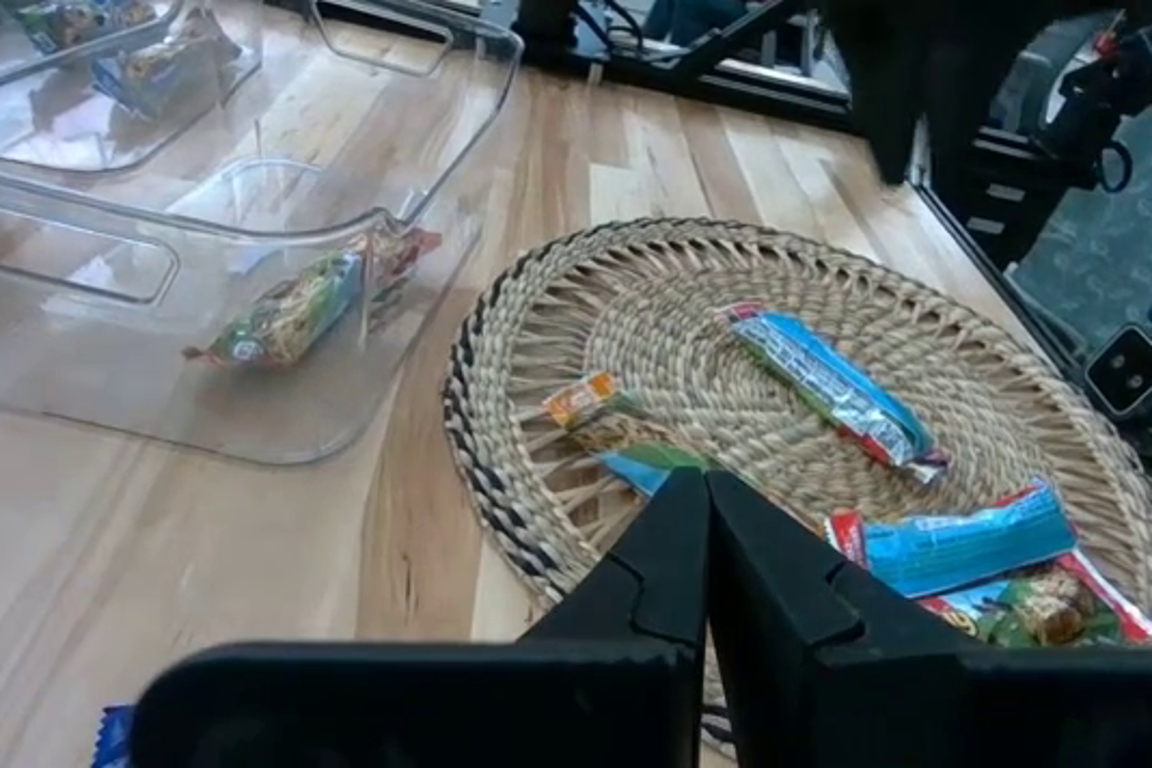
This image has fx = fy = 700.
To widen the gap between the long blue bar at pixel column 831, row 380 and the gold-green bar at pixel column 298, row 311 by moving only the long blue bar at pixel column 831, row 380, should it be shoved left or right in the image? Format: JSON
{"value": "right"}
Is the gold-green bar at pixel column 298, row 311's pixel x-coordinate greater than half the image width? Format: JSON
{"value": "no"}
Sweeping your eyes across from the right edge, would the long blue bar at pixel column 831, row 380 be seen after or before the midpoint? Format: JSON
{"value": "before"}
